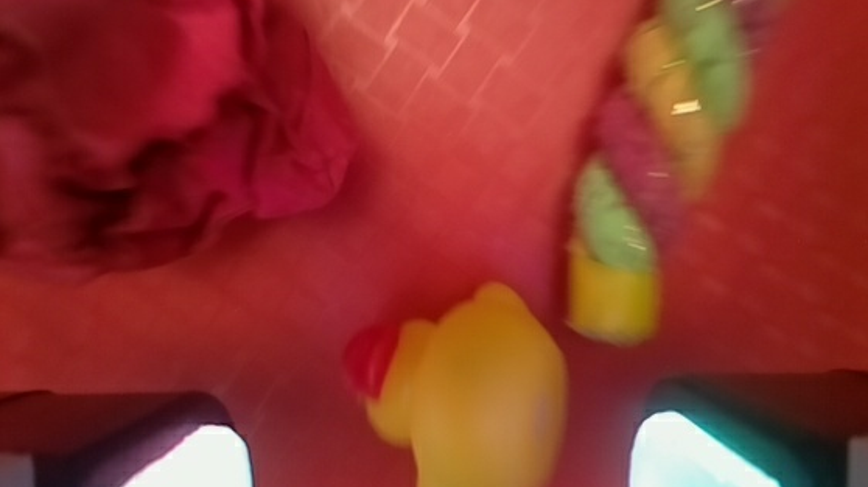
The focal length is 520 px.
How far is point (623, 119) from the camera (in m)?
0.073
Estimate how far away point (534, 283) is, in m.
0.088
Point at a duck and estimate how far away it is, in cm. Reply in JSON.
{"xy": [478, 408], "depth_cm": 6.5}
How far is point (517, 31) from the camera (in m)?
0.080
